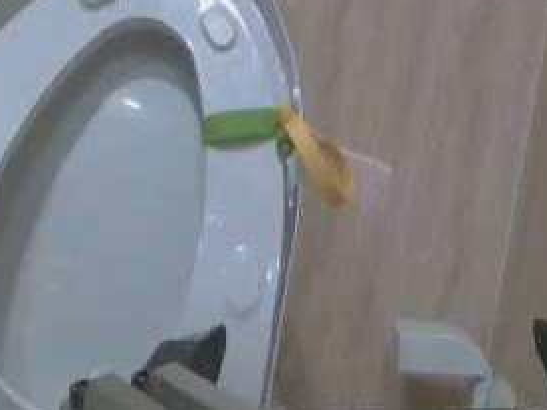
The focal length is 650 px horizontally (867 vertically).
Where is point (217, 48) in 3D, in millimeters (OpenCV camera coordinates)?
(-56, -122, 668)

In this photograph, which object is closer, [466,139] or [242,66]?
[242,66]

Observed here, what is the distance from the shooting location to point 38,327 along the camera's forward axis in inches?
26.79

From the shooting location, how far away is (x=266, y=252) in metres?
0.611

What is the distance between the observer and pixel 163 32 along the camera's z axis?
688 millimetres

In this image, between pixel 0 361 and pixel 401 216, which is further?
pixel 401 216

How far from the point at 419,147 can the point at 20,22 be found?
1.814ft

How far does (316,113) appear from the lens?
0.966 m

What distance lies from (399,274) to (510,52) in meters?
0.306

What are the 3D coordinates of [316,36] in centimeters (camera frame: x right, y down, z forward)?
(6.7, -19.2, 96.5)

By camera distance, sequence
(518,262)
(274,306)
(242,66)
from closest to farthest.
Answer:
(274,306) → (242,66) → (518,262)

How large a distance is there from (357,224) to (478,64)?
0.261 m

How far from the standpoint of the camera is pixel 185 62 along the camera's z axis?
0.691 metres

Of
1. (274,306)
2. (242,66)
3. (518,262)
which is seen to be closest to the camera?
(274,306)

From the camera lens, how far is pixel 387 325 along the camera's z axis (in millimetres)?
963

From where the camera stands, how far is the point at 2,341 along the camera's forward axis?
67.0 cm

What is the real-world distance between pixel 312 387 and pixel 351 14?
42.4 centimetres

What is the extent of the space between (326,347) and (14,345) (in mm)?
449

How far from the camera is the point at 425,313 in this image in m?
0.958

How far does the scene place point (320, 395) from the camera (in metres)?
0.970

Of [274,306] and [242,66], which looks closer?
[274,306]

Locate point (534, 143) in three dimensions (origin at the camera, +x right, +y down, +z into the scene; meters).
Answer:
(0.385, -0.068, 0.905)

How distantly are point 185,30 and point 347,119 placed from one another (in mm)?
354
